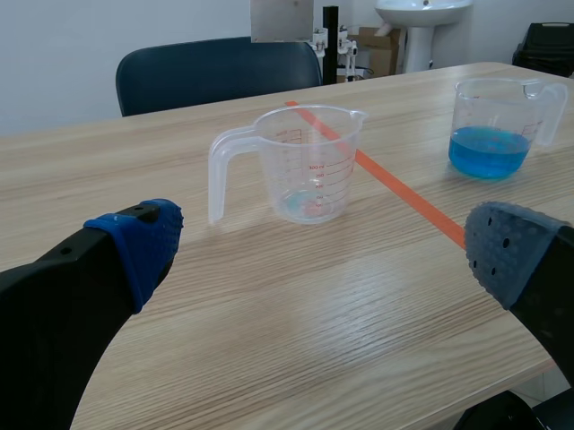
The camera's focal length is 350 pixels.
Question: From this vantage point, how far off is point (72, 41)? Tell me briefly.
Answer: Looks like 115.5 cm.

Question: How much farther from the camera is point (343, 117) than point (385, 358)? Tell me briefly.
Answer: Roughly 10.4 cm farther from the camera.

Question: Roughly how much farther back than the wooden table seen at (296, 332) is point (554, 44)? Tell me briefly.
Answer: Approximately 183.9 cm.

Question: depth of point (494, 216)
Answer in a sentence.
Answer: I'd estimate 9.3 cm.

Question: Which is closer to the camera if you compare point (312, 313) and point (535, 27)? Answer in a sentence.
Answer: Pretty sure it's point (312, 313).

